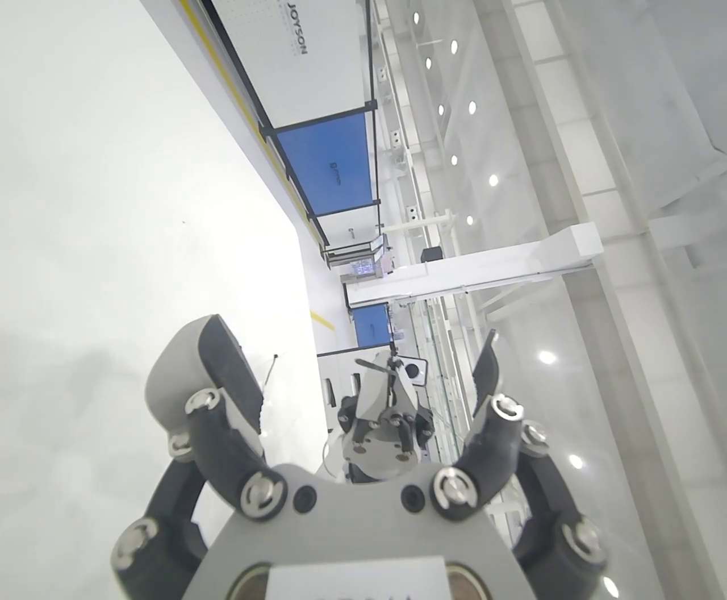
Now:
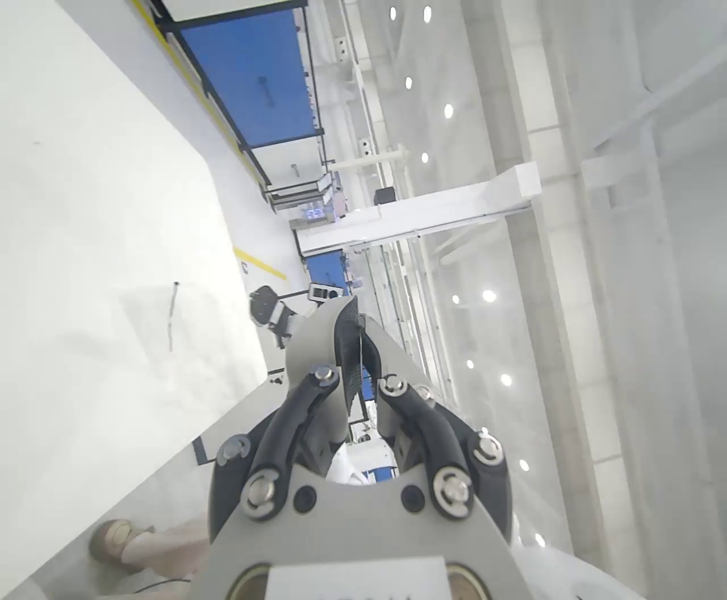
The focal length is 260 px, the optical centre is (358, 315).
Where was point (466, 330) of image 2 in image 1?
[524, 398]
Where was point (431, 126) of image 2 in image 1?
[475, 194]
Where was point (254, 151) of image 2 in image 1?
[319, 218]
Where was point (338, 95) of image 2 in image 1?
[390, 173]
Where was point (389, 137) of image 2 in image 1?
[435, 204]
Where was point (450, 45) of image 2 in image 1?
[494, 125]
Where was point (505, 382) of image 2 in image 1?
[575, 465]
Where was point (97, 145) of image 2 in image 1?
[223, 217]
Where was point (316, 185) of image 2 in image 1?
[369, 245]
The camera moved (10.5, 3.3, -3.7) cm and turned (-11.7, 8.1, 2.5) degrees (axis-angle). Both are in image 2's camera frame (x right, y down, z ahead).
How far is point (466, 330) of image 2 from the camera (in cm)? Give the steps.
In image 1: (524, 398)
Lens distortion: small
Corrected for the turn = (524, 398) rotated by (11.7, -8.1, -2.5) degrees = (473, 333)
Shift in x = 473 - 466 = 7 px, too small to triangulate
Depth by eye: about 410.4 cm
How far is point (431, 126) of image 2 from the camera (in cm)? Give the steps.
In image 1: (475, 194)
Lens distortion: small
Corrected for the turn = (475, 194) rotated by (11.7, -8.1, -2.5) degrees = (438, 126)
Shift in x = 438 - 431 = 7 px, too small to triangulate
Depth by eye: about 367.0 cm
